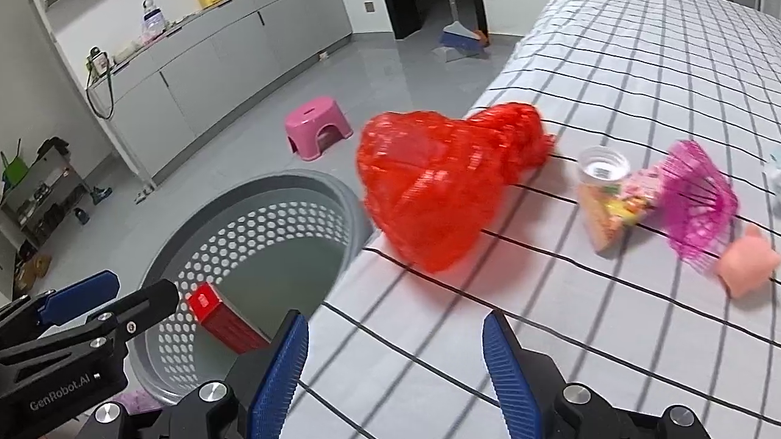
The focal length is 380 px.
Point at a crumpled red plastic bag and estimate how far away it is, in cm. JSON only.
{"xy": [436, 184], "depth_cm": 18.8}
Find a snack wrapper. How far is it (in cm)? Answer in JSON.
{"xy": [613, 203], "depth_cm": 20.7}
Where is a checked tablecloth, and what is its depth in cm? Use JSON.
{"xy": [667, 367], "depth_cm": 14.4}
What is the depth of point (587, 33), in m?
0.422
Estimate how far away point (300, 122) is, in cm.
167.6
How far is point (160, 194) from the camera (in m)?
2.018
